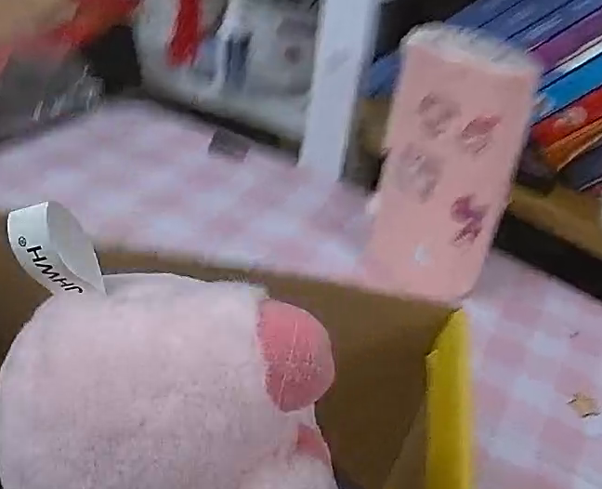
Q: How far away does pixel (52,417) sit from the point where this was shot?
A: 10.0 cm
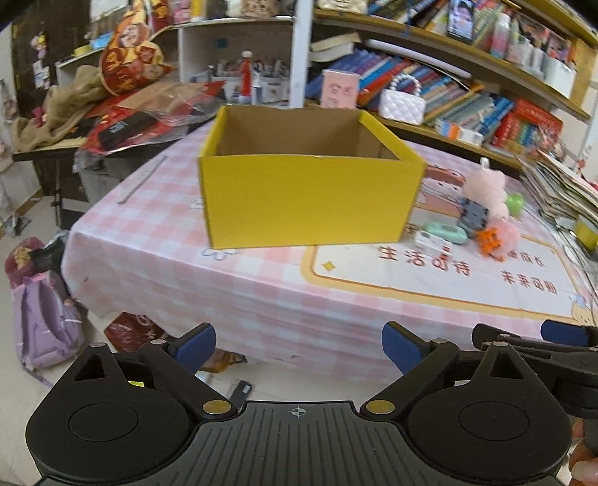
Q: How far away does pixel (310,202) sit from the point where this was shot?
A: 28.8 cm
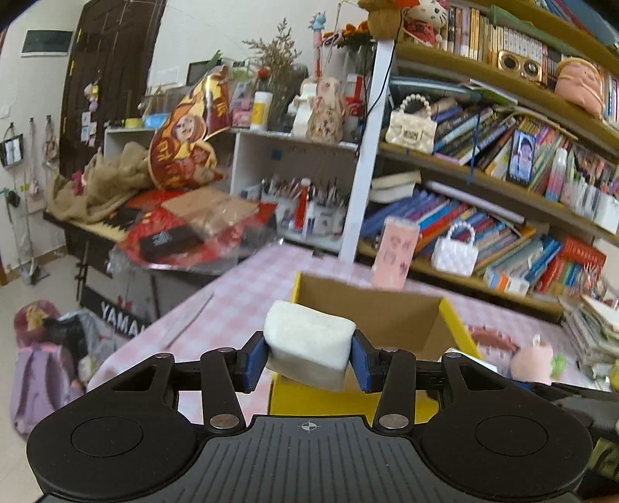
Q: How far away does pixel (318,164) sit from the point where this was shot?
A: 100.9 cm
